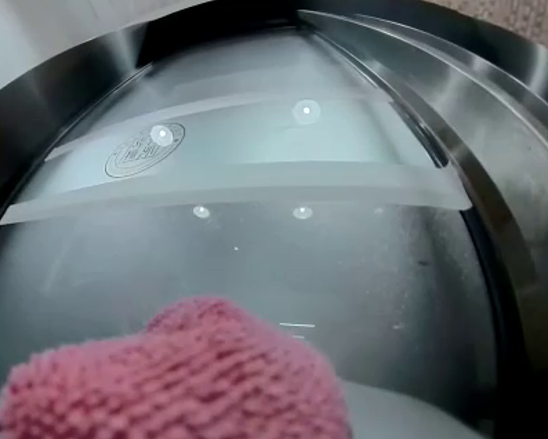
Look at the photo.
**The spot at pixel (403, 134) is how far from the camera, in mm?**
221 mm

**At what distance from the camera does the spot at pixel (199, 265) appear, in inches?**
5.4 in

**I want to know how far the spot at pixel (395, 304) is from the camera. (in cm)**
11.5 cm

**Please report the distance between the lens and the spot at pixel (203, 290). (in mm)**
125 mm

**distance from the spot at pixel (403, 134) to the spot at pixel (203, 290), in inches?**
10.1 in

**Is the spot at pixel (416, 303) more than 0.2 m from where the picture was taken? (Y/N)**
N

